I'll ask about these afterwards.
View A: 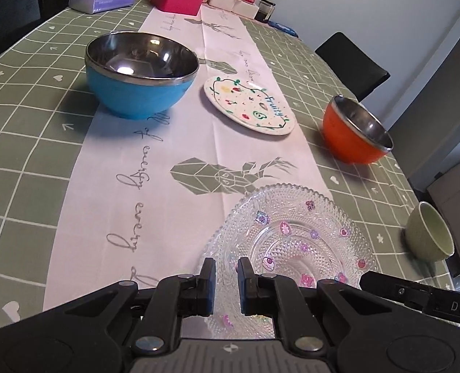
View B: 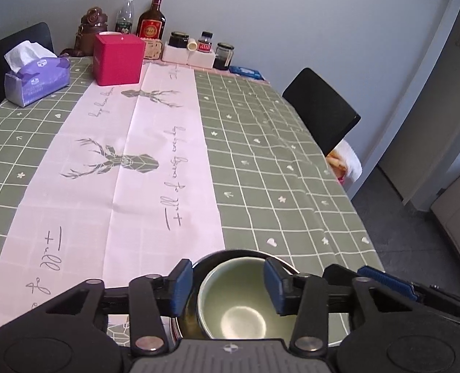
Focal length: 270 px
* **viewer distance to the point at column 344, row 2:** 878 mm
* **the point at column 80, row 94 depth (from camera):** 558 mm
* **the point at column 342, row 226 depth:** 463 mm
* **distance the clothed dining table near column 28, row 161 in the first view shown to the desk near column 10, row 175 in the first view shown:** 22 mm
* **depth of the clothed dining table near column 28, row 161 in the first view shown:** 197 mm
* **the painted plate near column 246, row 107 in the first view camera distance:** 389 mm
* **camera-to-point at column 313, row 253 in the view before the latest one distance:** 201 mm
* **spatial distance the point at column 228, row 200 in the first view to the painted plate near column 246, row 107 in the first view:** 184 mm
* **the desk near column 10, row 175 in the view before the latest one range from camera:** 181 mm
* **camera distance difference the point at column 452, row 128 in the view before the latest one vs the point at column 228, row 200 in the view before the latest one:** 1514 mm
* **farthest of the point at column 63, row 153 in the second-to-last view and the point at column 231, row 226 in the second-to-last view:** the point at column 63, row 153 in the second-to-last view
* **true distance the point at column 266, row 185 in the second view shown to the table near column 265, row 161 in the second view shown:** 79 mm
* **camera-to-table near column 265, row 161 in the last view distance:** 550 mm
